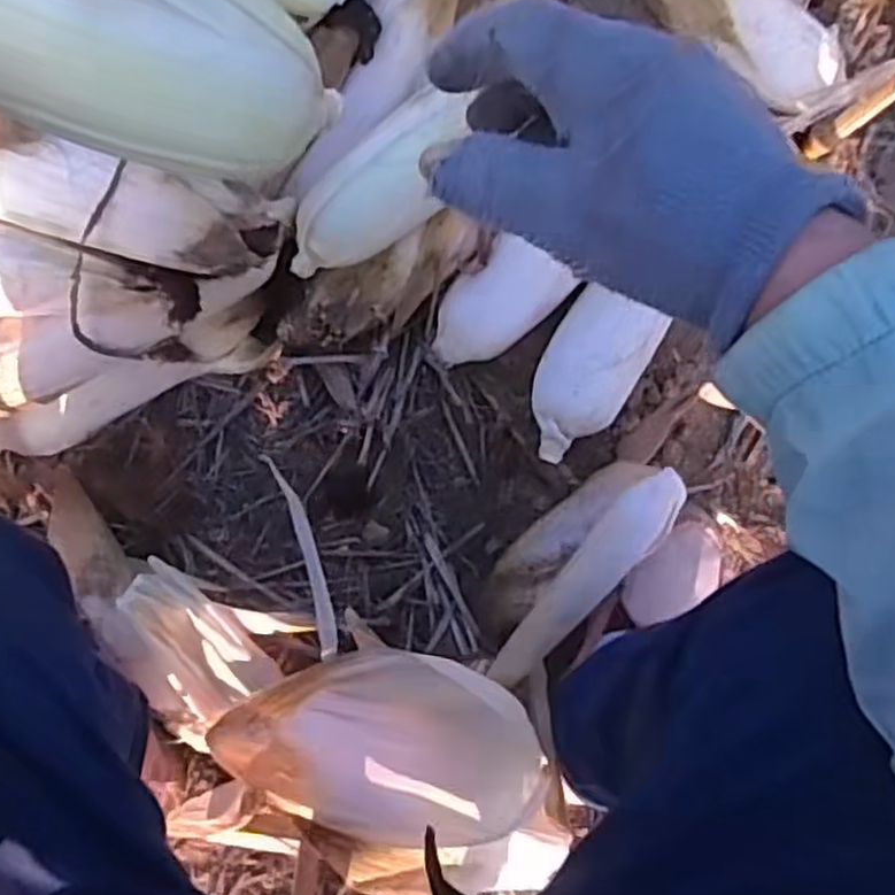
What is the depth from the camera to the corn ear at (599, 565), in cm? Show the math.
Opposite edges: (677, 474), (496, 683)
Physical span across the view: about 20.1 cm
Apparent span = sqrt((677 - 496)^2 + (683 - 474)^2) = 276 px
Focal length: about 830 px
Distance from the camera = focal length * physical span / apparent span = 830 * 20.1 / 276 = 60.4 cm
